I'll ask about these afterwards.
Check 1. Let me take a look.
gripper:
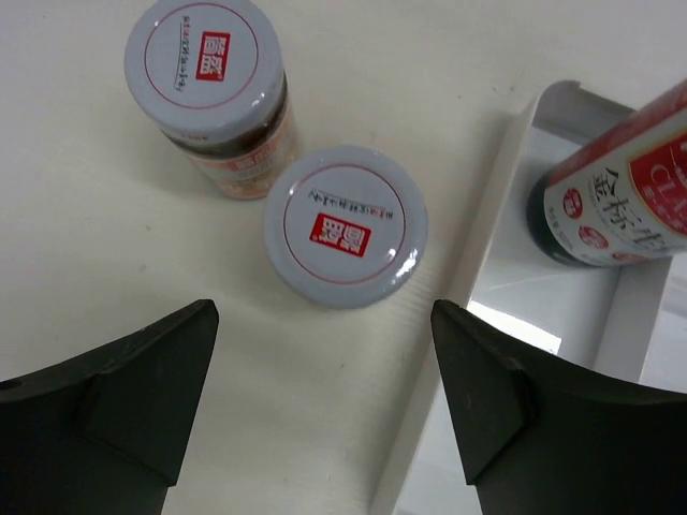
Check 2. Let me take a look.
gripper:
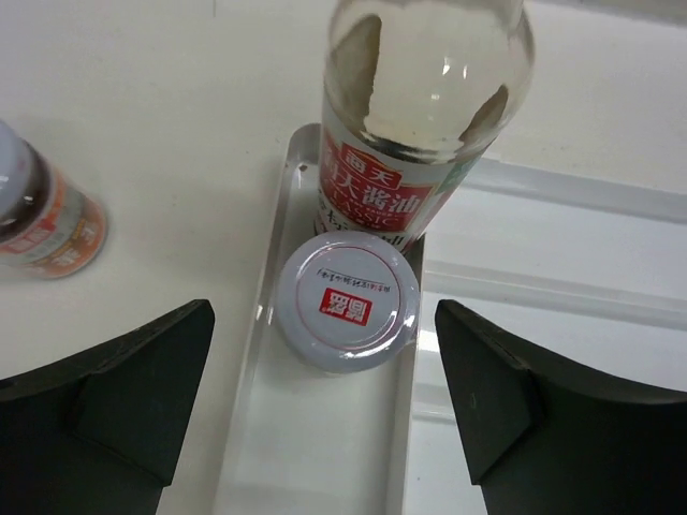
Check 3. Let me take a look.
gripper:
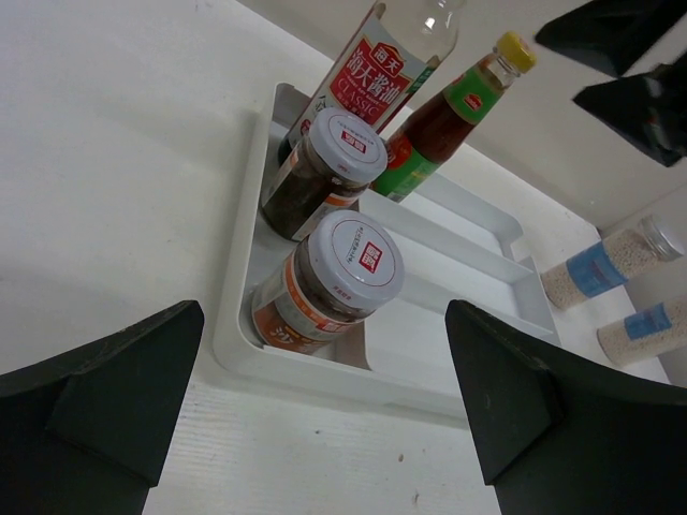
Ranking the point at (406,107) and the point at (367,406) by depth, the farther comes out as the point at (406,107).
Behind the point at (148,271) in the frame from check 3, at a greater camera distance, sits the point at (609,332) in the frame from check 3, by 12.0 in.
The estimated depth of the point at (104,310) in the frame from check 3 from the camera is 9.5 in.
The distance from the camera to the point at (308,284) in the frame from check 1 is 5.9 in.
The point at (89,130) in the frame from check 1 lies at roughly 10.1 in from the camera.
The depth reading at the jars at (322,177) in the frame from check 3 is 11.5 in.
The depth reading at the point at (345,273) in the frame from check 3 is 8.8 in.
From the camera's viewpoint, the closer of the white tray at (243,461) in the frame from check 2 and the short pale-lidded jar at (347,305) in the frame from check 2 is the short pale-lidded jar.
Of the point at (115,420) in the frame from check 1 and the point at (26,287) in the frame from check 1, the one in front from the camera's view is the point at (115,420) in the frame from check 1.
